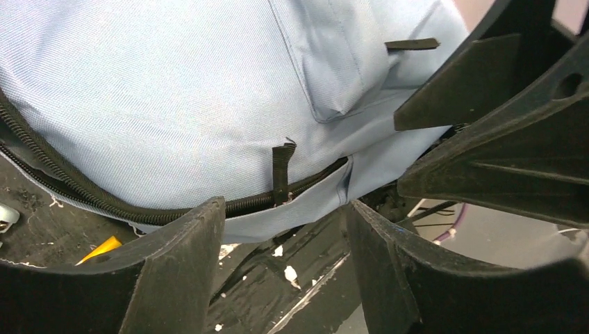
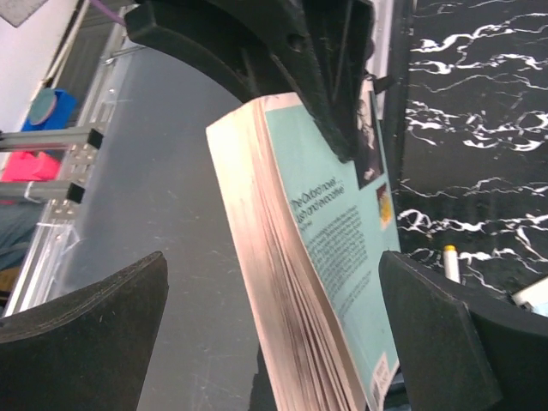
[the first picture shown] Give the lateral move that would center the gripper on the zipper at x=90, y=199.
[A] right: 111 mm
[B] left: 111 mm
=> [B] left: 111 mm
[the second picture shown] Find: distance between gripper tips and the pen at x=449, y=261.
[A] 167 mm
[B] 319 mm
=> [B] 319 mm
